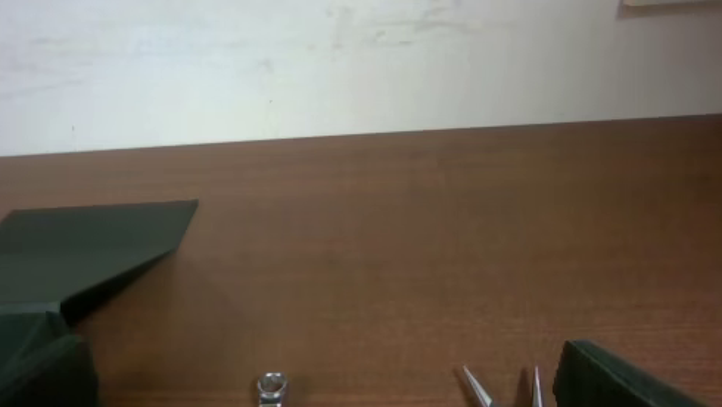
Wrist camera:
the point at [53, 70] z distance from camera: 557 millimeters
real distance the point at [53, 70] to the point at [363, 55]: 384 millimeters
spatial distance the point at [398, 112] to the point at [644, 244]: 316 millimeters
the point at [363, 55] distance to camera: 578 millimeters
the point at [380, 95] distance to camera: 605 millimeters
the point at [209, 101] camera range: 595 millimeters
